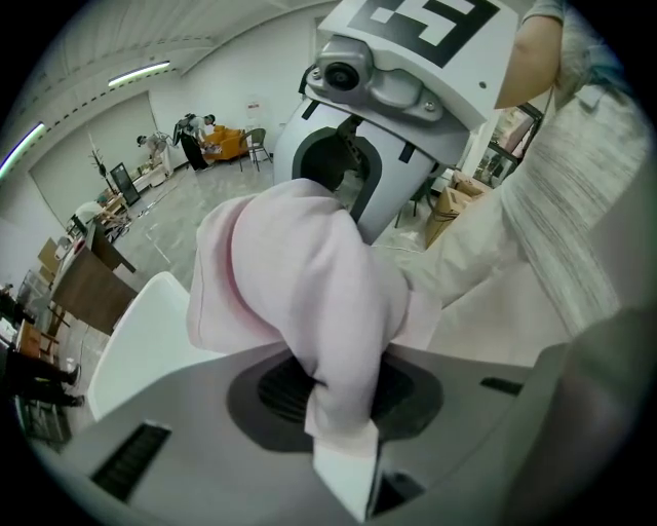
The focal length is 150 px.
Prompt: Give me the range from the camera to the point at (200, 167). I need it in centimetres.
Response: 271.0 centimetres

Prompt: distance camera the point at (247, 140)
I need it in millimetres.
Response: 2488 millimetres

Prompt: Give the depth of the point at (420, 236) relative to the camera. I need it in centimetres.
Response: 151.6 centimetres

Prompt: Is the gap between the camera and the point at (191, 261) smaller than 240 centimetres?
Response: Yes

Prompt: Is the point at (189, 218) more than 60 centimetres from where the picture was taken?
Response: Yes

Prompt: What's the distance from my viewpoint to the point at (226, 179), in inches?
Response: 90.3 inches

